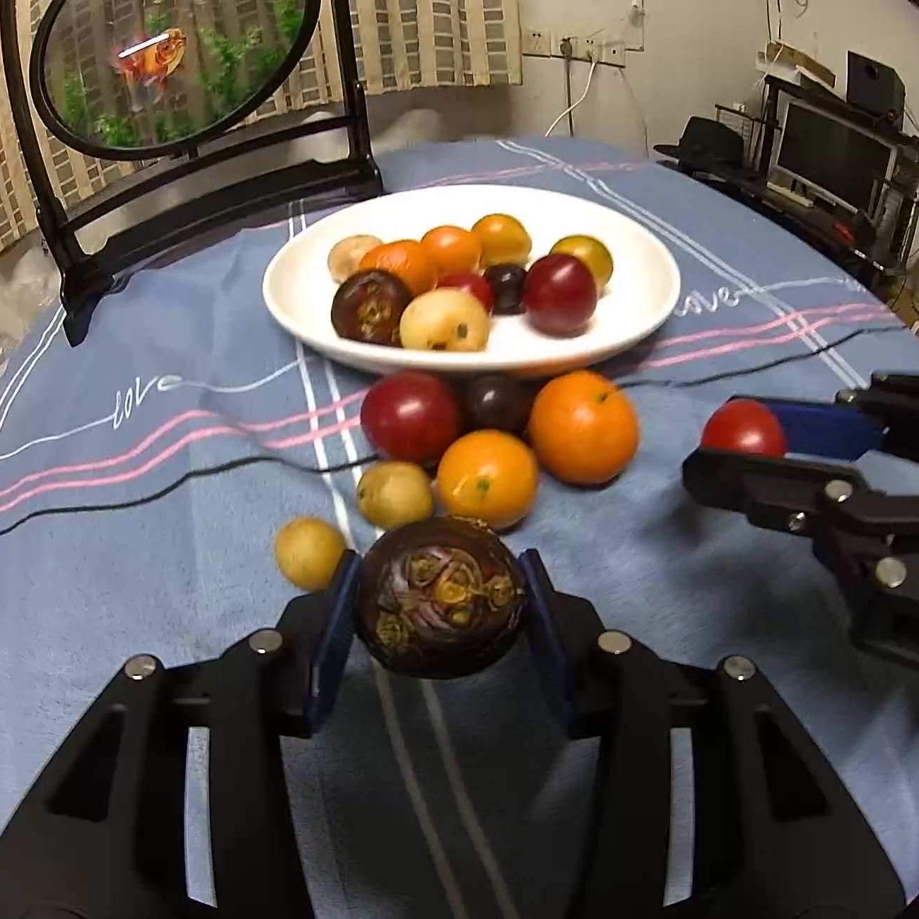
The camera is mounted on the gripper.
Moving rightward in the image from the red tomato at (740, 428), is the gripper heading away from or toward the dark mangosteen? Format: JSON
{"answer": "away from"}
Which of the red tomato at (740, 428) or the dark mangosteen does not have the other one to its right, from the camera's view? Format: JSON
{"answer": "the red tomato"}
